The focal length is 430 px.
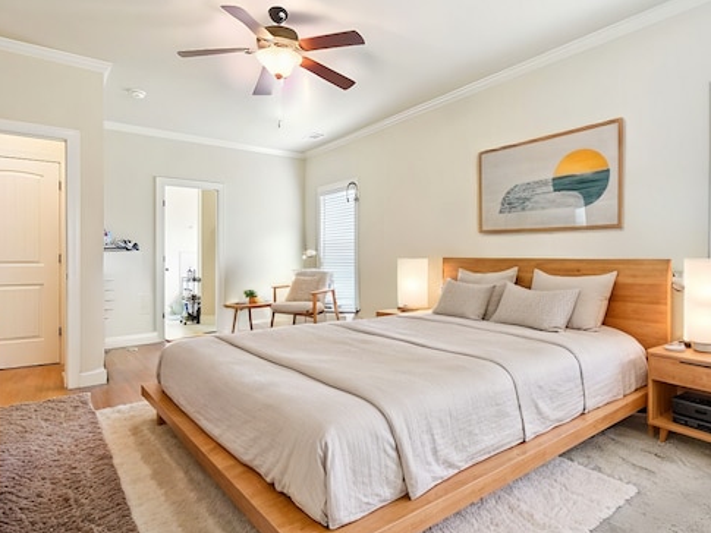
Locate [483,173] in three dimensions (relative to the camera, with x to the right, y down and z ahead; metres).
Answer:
(1.24, -0.90, 4.07)

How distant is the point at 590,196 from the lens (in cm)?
326

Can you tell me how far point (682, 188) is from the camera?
2753 millimetres

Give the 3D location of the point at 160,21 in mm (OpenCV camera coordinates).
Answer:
(-1370, -1743, 3143)

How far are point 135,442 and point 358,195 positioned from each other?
399 centimetres

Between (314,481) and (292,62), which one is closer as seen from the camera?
(314,481)

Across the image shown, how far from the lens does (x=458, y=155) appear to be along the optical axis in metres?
4.37

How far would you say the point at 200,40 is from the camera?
11.2 feet

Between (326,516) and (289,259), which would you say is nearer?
(326,516)

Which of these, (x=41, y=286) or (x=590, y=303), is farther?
(x=41, y=286)

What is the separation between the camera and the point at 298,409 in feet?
5.37

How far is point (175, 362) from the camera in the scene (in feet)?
8.91

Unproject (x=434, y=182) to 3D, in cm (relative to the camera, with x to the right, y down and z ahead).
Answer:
(88, -93, 468)

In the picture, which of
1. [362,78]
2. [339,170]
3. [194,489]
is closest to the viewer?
[194,489]

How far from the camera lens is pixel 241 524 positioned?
1.85 metres

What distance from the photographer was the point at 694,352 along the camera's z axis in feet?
8.01

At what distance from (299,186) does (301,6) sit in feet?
13.8

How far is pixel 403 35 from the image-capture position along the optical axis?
324 centimetres

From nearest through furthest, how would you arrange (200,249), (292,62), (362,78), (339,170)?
(292,62)
(362,78)
(339,170)
(200,249)

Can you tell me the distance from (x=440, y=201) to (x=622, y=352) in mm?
2479

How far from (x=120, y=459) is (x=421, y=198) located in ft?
11.9

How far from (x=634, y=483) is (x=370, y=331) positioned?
173 cm

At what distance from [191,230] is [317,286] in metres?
3.96
